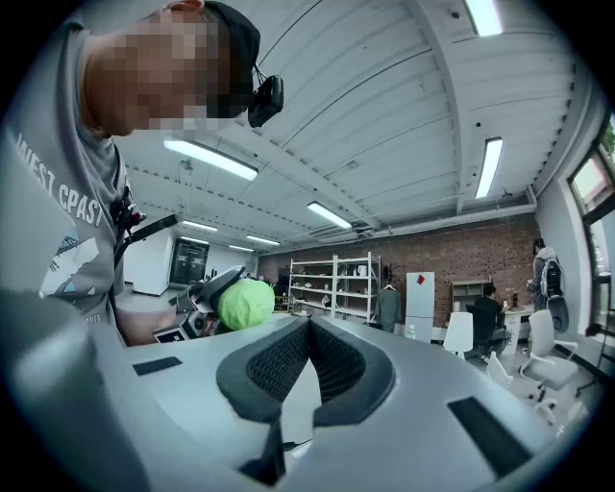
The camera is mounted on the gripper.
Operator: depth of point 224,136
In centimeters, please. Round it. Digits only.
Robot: 128
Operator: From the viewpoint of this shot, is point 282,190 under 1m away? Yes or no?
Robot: No.
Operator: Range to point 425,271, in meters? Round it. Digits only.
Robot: 2.72
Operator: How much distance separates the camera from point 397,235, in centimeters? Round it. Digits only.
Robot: 339
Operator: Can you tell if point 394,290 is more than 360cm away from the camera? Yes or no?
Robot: No.
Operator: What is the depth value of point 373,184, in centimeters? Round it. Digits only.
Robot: 220
